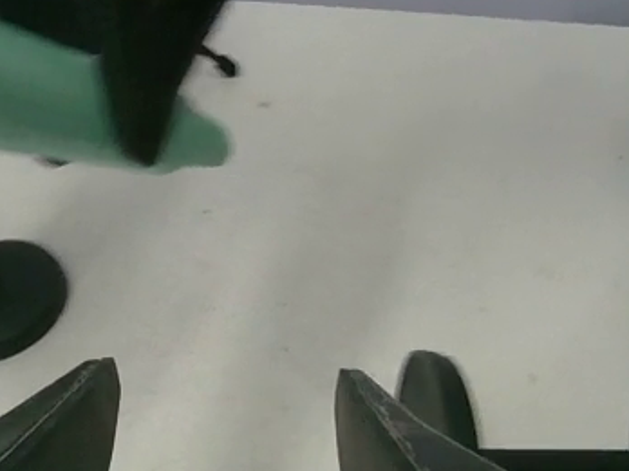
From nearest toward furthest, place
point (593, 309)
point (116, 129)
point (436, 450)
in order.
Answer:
point (436, 450) < point (116, 129) < point (593, 309)

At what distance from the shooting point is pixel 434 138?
1.940ft

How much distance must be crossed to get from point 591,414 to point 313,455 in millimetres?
158

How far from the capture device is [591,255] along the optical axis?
1.612 feet

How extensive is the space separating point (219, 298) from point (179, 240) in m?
0.068

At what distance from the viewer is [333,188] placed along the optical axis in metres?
0.559

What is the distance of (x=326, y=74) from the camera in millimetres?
669

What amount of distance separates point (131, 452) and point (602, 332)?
295 mm

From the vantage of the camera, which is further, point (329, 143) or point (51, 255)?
point (329, 143)

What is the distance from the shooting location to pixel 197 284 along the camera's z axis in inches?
19.58

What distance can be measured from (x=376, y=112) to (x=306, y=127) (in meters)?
0.061

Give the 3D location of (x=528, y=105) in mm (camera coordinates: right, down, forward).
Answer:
(174, -105, 612)

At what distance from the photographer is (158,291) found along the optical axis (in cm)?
49.6

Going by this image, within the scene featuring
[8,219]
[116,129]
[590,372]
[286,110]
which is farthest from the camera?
[286,110]

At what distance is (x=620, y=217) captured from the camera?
1.686 ft

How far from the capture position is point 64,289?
49.4 cm

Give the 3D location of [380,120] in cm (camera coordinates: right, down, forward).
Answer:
(5.4, -9.6, 61.5)

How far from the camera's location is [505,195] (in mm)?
539

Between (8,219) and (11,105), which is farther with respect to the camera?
(8,219)

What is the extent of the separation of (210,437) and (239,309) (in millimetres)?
98

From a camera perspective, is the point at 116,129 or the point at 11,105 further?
the point at 116,129

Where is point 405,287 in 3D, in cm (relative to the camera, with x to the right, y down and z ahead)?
(6.0, 3.6, 48.3)

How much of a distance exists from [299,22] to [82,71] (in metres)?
0.566
